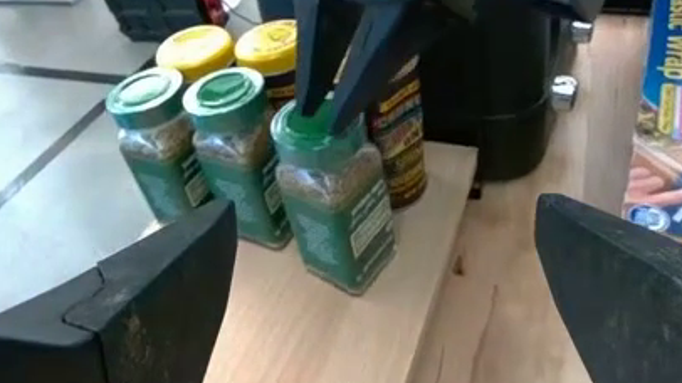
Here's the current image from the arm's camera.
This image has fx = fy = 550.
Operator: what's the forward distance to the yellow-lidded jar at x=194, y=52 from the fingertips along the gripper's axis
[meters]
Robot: ~0.234 m.
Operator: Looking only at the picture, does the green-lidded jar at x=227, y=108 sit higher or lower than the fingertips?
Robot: Higher.
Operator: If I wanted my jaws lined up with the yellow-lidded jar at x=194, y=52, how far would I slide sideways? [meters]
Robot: 0.100 m left.
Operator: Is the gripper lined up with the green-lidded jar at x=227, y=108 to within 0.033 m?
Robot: No.
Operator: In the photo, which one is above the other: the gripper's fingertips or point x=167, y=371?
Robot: The gripper's fingertips.
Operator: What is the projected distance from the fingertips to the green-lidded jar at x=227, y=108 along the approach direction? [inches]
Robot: ~6.8 in.
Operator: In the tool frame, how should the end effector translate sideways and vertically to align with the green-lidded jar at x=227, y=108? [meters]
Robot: 0.068 m left and 0.034 m down.
